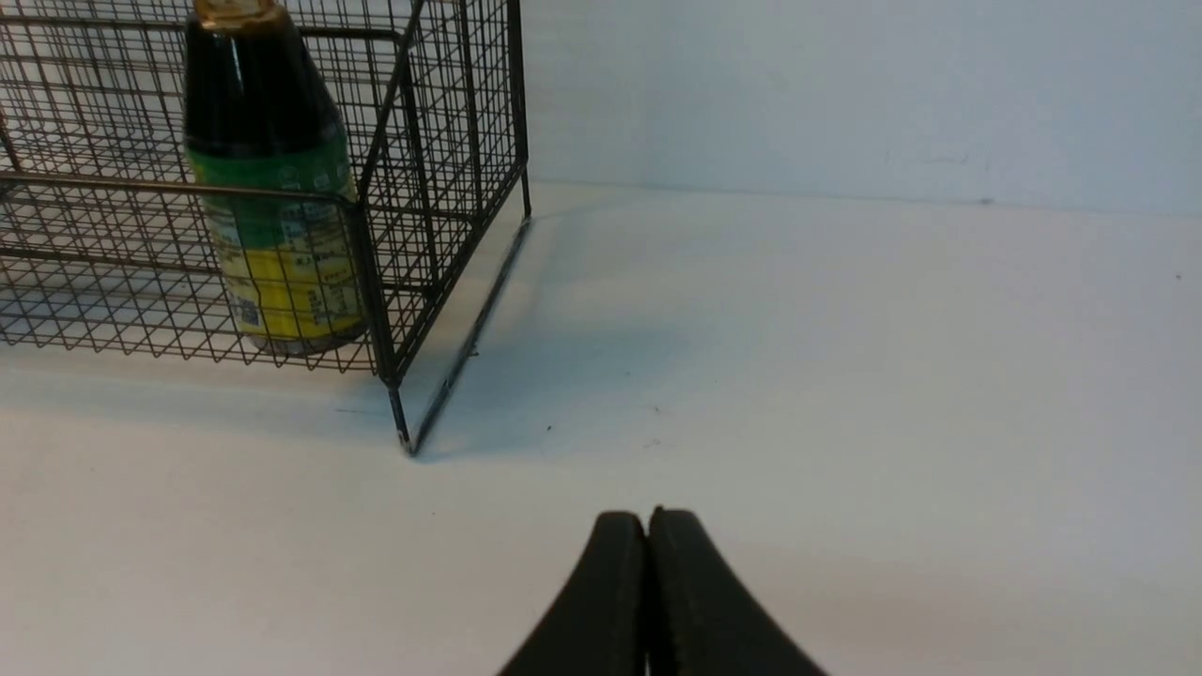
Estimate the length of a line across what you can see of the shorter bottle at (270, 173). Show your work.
True span: about 5.2 cm
Opposite edges: (208, 185), (349, 160)
Span in pixels = sqrt((349 - 208)^2 + (185 - 160)^2) = 143 px
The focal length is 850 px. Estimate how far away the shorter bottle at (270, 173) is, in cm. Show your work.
Distance from the camera = focal length * true span / span in pixels = 850 * 5.2 / 143 = 30.9 cm
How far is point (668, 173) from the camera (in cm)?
58.8
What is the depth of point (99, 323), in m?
0.45
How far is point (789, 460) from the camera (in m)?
0.37
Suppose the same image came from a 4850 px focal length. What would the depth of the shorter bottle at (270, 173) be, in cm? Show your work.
Distance from the camera = focal length * true span / span in pixels = 4850 * 5.2 / 143 = 176.4 cm
